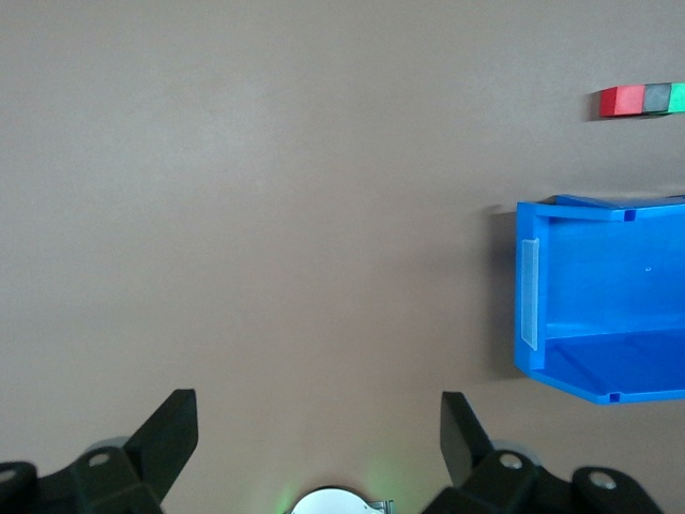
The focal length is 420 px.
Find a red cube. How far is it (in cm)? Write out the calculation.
Position in the image: (622, 101)
Edge pixels: (622, 86), (622, 115)
Size in pixels = 115 - 86 = 29 px
Real size ~ 3.5 cm
Depth = focal length * real size / size in pixels = 420 * 3.5 / 29 = 50.7 cm
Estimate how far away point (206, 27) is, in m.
0.538
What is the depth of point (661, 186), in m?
0.575
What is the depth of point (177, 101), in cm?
56.0
